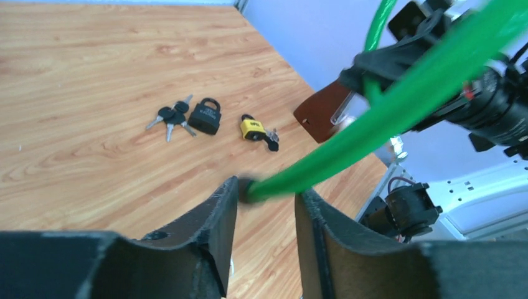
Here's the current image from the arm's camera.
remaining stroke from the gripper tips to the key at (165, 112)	28 cm
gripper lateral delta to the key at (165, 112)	Left 18 cm
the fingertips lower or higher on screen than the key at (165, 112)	Lower
